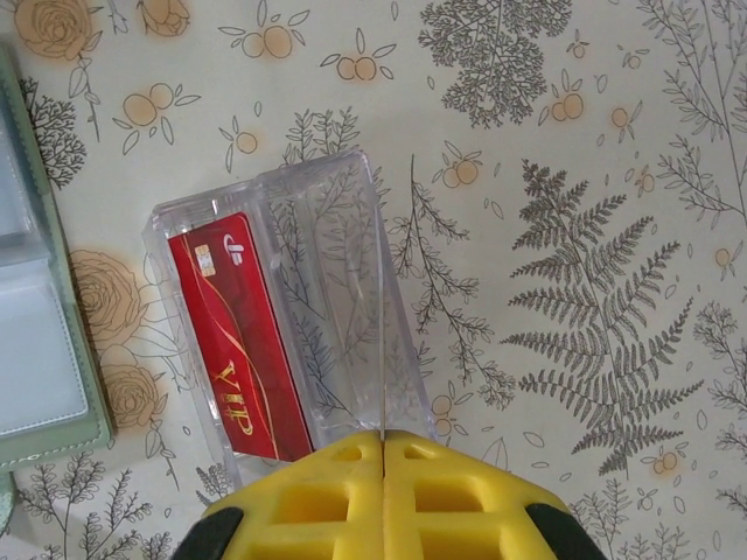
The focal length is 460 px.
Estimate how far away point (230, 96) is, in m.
0.18
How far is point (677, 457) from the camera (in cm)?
22.9
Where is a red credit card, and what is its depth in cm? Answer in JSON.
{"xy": [218, 268], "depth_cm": 15.4}
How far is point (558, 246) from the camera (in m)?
0.21
